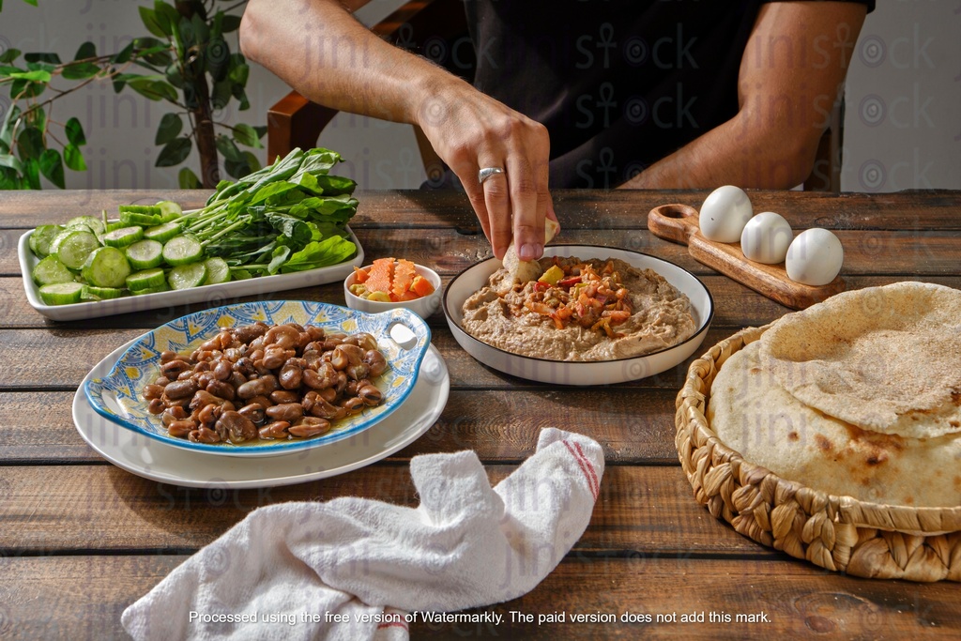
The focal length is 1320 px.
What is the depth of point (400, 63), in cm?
141.8
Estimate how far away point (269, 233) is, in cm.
130.1
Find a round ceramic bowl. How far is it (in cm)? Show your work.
Position in the image: (581, 368)
Edges: (449, 326), (709, 322)
Span in the image = √((709 − 449)² + (326 − 322)²) = 260 px
Real span ≈ 21.5 cm
Distance from the camera = focal length × real span / span in the image = 1320 × 21.5 / 260 = 109.2 cm
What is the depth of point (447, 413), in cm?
104.5
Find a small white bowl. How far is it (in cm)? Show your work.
Position in the image: (413, 305)
Edges: (344, 297), (439, 295)
Span in the image = √((439 − 344)² + (297 − 295)²) = 95 px
Real span ≈ 8.6 cm
Distance from the camera = focal length × real span / span in the image = 1320 × 8.6 / 95 = 119.5 cm
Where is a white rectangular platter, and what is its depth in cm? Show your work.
Position in the image: (178, 296)
Edges: (29, 296), (360, 265)
Span in the image = √((360 − 29)² + (296 − 265)²) = 332 px
Real span ≈ 31.0 cm
Distance from the camera = focal length × real span / span in the image = 1320 × 31.0 / 332 = 123.3 cm
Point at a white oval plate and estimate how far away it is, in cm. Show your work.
Position in the image: (272, 466)
Edges: (96, 451), (434, 423)
Span in the image = √((434 − 96)² + (451 − 423)²) = 339 px
Real span ≈ 25.2 cm
Distance from the camera = focal length × real span / span in the image = 1320 × 25.2 / 339 = 98.1 cm
